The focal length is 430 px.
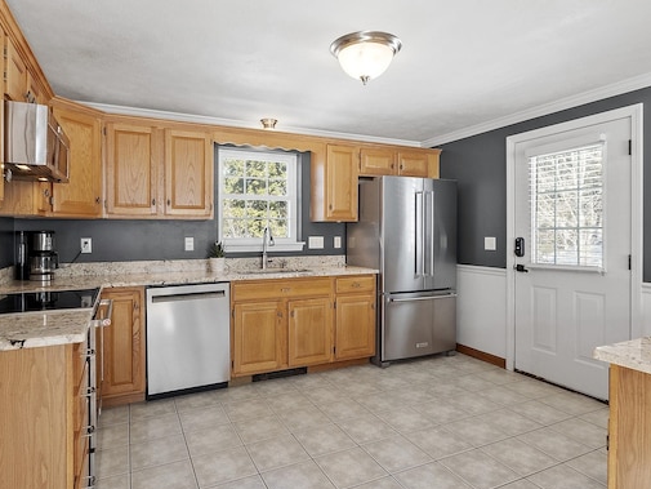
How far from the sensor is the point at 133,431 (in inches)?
104

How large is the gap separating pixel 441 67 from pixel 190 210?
2.17 metres

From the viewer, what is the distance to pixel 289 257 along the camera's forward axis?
13.7 ft

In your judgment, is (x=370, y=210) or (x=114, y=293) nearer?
(x=114, y=293)

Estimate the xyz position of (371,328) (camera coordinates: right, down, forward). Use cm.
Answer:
(43, 78, 396)

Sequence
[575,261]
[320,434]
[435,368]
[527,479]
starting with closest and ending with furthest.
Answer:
1. [527,479]
2. [320,434]
3. [575,261]
4. [435,368]

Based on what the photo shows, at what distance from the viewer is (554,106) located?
344 cm

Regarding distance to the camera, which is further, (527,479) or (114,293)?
(114,293)

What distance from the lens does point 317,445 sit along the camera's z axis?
2.49 m

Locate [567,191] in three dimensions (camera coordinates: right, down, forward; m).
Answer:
(1.89, -0.41, 3.36)

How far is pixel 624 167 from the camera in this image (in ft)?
9.86

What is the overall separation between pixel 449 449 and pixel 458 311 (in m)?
2.12

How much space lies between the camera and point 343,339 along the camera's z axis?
3833 millimetres

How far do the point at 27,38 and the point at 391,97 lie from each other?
2.32m

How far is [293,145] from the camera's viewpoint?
3.90 m

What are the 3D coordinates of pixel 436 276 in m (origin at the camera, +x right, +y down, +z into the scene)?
(1.07, 0.31, 4.16)

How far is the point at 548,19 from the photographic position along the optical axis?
2.12 m

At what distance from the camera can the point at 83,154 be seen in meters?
3.02

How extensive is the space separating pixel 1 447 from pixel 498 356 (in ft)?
12.3

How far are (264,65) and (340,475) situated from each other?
7.81ft

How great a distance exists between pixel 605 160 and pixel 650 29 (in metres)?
1.07

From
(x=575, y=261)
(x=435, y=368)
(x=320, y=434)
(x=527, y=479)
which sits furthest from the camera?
(x=435, y=368)

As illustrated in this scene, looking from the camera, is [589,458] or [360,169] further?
[360,169]
